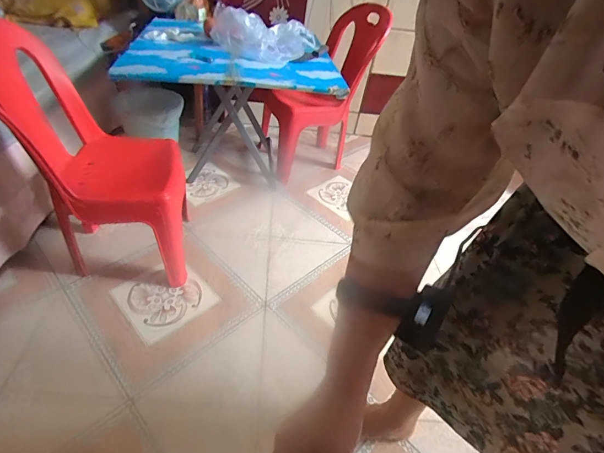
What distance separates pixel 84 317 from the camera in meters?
0.964

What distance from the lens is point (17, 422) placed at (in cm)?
74.6

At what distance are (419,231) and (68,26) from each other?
1921 mm

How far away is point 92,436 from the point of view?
2.451ft

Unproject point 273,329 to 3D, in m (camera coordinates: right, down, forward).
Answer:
(-0.085, 0.292, 1.010)

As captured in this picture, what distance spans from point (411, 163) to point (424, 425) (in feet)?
2.561

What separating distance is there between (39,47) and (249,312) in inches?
34.69

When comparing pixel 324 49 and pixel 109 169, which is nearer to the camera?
pixel 109 169

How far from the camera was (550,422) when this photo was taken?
20.21 inches

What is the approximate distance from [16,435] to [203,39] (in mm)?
1354

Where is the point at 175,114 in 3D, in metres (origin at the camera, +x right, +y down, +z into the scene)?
(-0.546, -0.479, 1.490)

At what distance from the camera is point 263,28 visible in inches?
48.44

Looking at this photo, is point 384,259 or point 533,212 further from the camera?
point 533,212

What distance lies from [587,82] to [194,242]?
1.186m

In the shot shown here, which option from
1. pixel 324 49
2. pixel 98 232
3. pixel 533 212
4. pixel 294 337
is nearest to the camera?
pixel 533 212

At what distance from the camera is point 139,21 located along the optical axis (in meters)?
1.794

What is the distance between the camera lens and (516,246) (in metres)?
0.499

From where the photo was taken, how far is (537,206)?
483 millimetres

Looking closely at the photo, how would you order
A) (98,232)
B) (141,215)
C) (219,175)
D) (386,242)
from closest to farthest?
1. (386,242)
2. (141,215)
3. (98,232)
4. (219,175)

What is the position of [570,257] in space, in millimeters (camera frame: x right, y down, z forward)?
(325, 37, 460)

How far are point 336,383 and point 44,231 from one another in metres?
1.173

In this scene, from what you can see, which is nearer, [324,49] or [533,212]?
[533,212]

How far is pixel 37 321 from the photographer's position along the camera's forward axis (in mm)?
952
